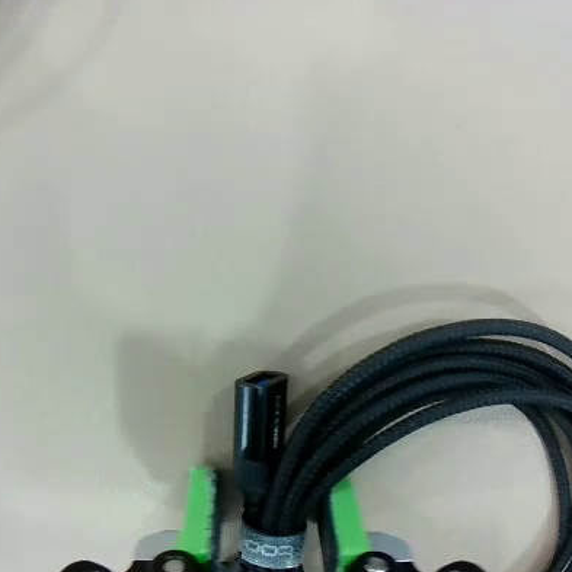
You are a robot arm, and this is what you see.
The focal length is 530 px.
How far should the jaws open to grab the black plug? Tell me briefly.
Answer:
To fit around the black plug, the fingers should spread 1.3 cm.
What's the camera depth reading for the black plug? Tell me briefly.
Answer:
Measured from the camera, the black plug is 13.5 cm away.
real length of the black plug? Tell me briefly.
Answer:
The true length of the black plug, not its pixel size, is 3.7 cm.
